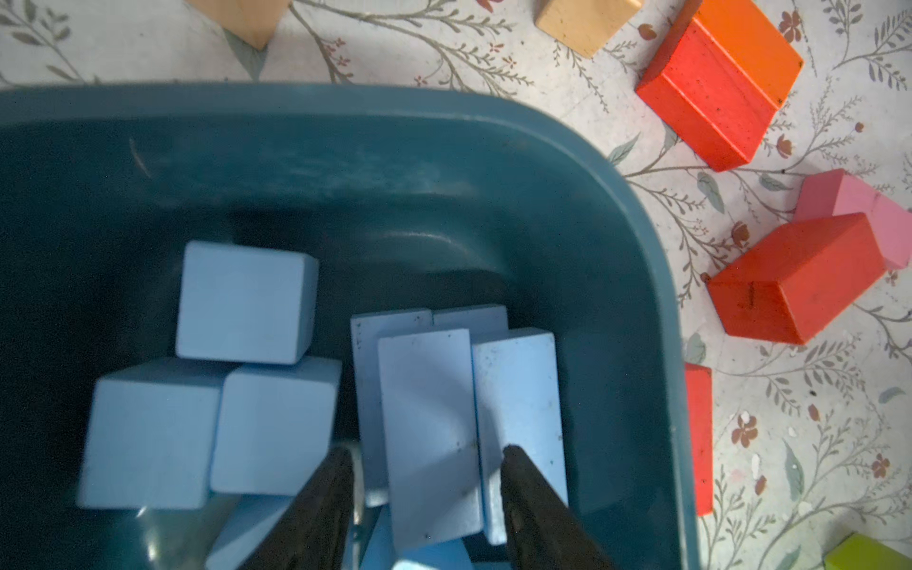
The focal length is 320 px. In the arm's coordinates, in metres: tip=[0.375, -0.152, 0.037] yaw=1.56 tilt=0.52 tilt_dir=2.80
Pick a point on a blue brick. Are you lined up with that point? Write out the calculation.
Blue brick: at (429, 395)
Spot straight below the gripper: (434, 462)
Error right in the picture ≈ -0.002 m
Error up in the picture ≈ 0.019 m
Picture right, in the arm's axes = (cos(yaw), sin(yaw)) = (cos(1.56), sin(1.56)) = (0.011, 1.000)
Picture up, in the arm's axes = (-sin(yaw), cos(yaw)) = (-1.000, 0.011)
Move = error right × picture right + error up × picture up = -0.002 × (0.011, 1.000) + 0.019 × (-1.000, 0.011) = (-0.019, -0.002) m
New position = tip + move = (0.375, -0.152) + (-0.019, -0.002) = (0.356, -0.154) m
Distance to move = √((-0.019)² + (-0.002)²) = 0.019 m
Lined up (within 0.02 m)? 0.019 < 0.02, so yes
